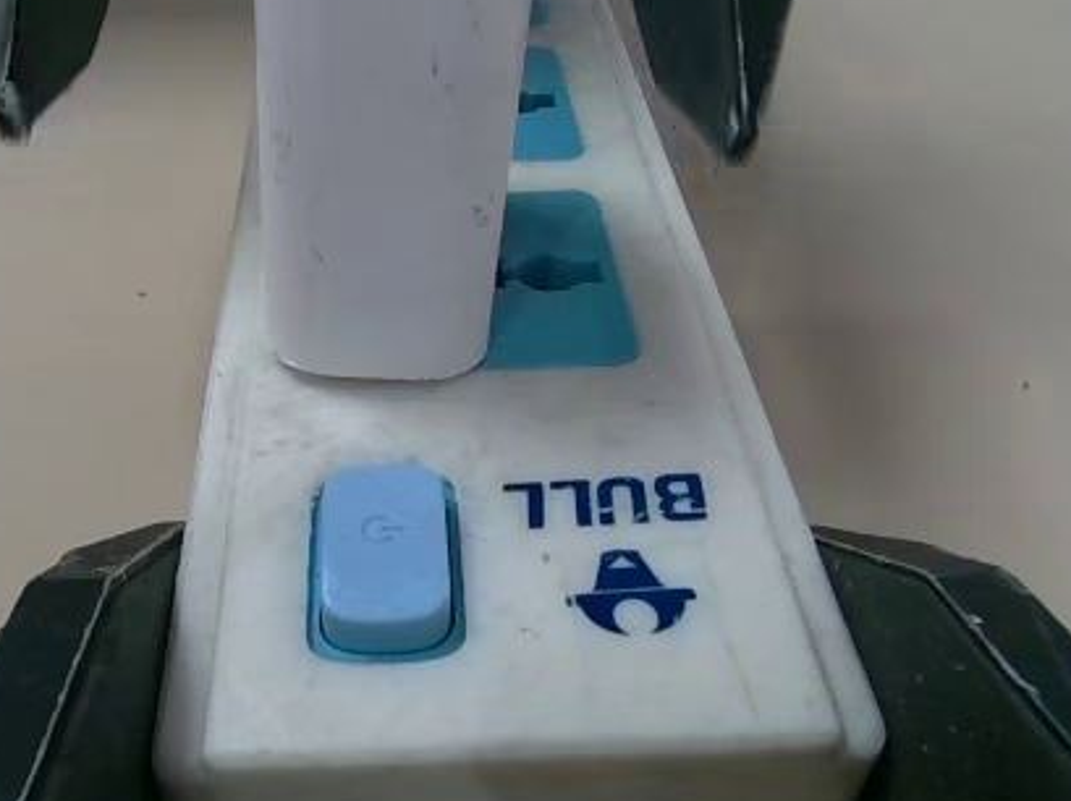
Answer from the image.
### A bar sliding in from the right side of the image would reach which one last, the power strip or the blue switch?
The blue switch.

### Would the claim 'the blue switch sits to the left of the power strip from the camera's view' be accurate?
Yes.

